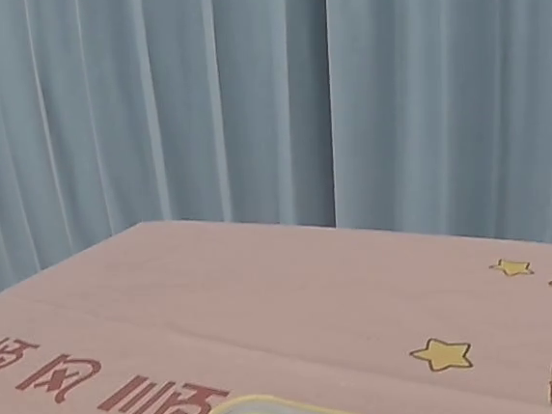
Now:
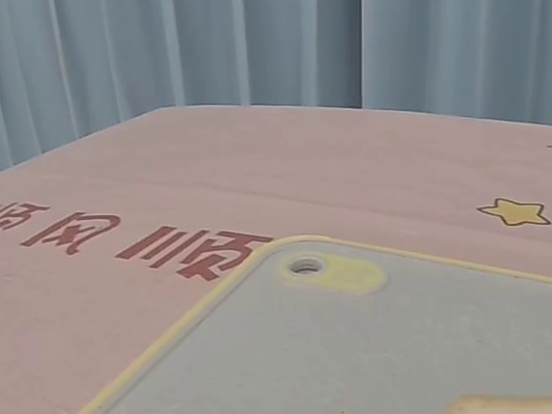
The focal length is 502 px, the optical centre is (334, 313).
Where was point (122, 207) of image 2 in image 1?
[102, 349]
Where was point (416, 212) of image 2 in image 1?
[354, 361]
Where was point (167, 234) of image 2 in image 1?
[140, 385]
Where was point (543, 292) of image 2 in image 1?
out of view
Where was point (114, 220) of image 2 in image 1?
[95, 365]
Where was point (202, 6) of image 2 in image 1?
[182, 104]
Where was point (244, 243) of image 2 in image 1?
[205, 398]
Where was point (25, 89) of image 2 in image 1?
[16, 177]
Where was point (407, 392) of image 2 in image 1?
out of view
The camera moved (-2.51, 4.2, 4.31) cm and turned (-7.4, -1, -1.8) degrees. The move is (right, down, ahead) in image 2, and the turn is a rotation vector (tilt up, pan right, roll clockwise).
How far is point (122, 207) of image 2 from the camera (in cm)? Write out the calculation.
Match in image 1: (102, 349)
Lens distortion: too large to triangulate
Estimated depth: about 28.5 cm
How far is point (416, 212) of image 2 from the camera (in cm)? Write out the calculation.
Match in image 1: (354, 361)
Lens distortion: small
Without the rotation = (354, 361) rotated by (7.4, 1, 1.8) degrees = (362, 297)
Disparity in y = 297 - 212 = 85 px
Pixels from centre = 297 - 313 = -16 px
Depth = (focal length * move down - pixels from centre * move ahead) / disparity = (502 * 4.2 - (-16) * 4.31) / 85 = (2108.4 - (-68.96)) / 85 = 2177.36 / 85 = 25.6 cm
